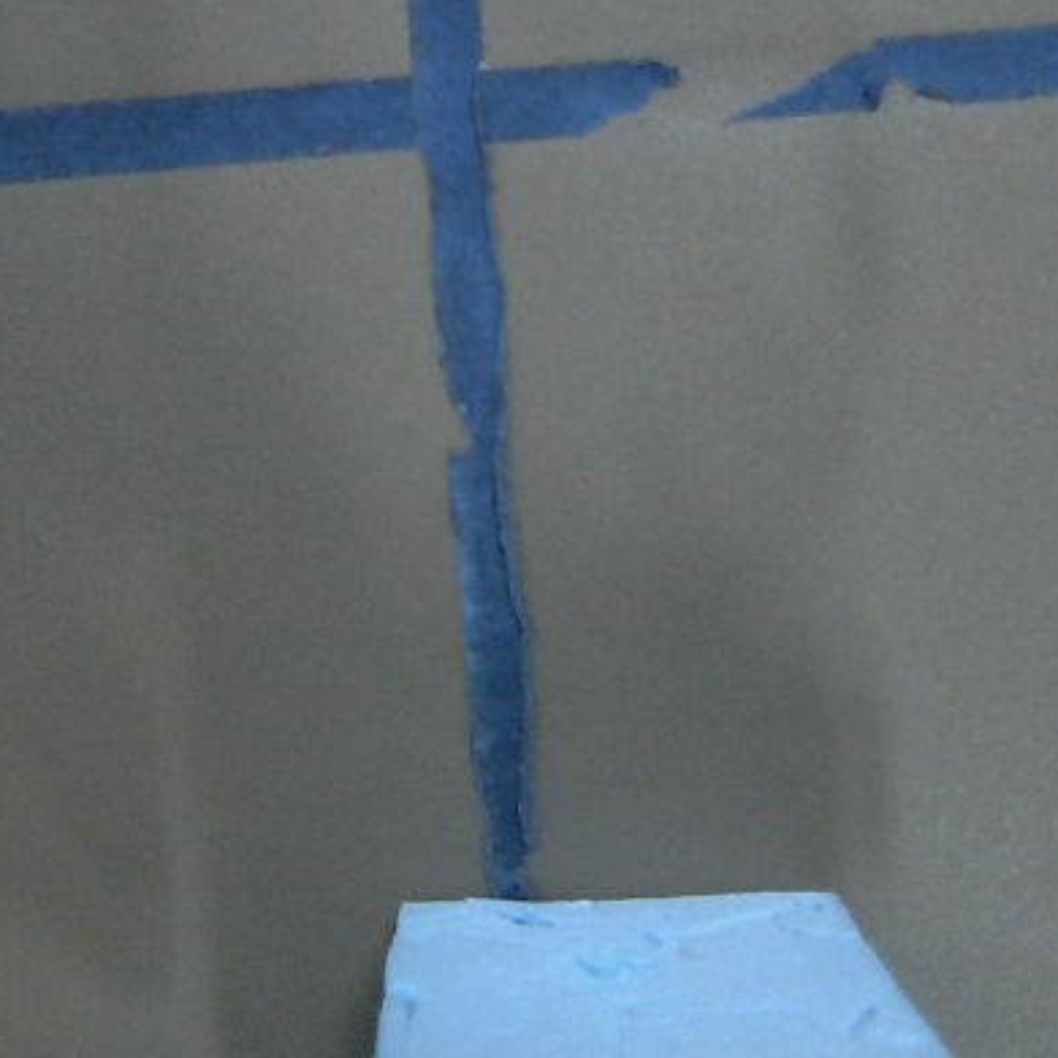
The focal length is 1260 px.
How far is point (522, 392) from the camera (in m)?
0.177
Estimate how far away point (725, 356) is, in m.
0.177
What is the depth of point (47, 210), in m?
0.176
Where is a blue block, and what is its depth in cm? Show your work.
Location: (701, 975)
Edges: (386, 975), (888, 975)
Size in pixels = 888 - 386 = 502 px
True size ≈ 5.9 cm
Depth = focal length * true size / size in pixels = 1260 * 5.9 / 502 = 14.8 cm
